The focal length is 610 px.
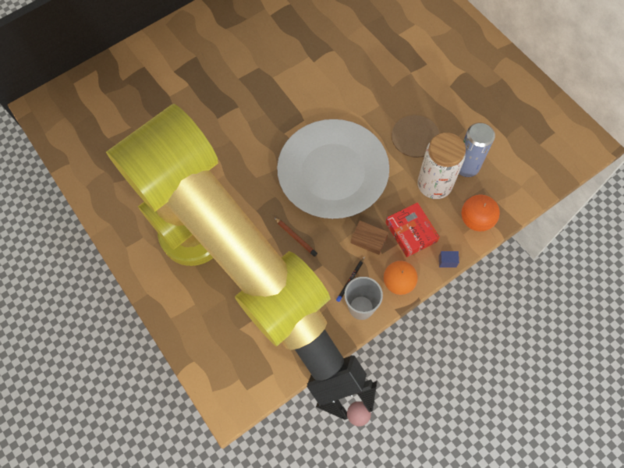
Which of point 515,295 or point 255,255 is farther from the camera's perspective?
point 515,295

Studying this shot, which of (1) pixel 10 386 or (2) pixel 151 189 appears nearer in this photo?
(2) pixel 151 189

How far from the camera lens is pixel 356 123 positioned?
1.335 metres

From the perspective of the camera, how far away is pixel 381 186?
1.255m

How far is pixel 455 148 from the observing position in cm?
113.4

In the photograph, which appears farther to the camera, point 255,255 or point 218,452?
point 218,452

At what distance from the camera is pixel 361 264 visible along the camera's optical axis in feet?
3.960

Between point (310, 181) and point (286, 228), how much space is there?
0.119 m

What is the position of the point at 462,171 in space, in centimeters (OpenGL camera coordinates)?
(31.1, 12.8, -126.2)

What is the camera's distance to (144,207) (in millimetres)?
1084

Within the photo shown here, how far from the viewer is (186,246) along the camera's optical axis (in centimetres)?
119.8

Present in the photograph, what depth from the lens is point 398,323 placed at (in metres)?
1.839

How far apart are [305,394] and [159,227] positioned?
880 millimetres

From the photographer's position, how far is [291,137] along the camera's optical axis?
1300 millimetres

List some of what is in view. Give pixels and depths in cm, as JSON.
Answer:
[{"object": "box", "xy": [412, 229], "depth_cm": 120.7}, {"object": "plate", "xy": [333, 168], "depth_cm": 129.1}, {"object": "pencil", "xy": [296, 237], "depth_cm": 122.9}, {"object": "jar", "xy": [441, 165], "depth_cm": 113.4}]

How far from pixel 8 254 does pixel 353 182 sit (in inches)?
49.94

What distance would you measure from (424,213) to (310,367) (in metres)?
0.426

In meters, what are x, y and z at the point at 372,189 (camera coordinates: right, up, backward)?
(0.124, 0.092, -1.260)
